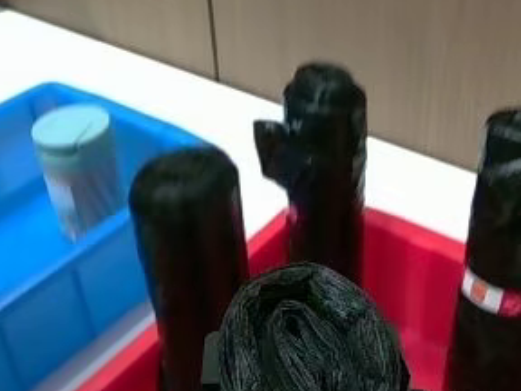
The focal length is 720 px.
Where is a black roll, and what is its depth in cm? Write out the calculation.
Pixel: (315, 377)
Edges: (220, 388), (408, 372)
Apparent span = sqrt((408 - 220)^2 + (388 - 372)^2) = 189 px
True span: about 3.6 cm
Depth = focal length * true span / apparent span = 720 * 3.6 / 189 = 13.7 cm
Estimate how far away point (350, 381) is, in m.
0.134
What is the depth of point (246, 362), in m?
0.138
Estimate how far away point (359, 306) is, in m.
0.144
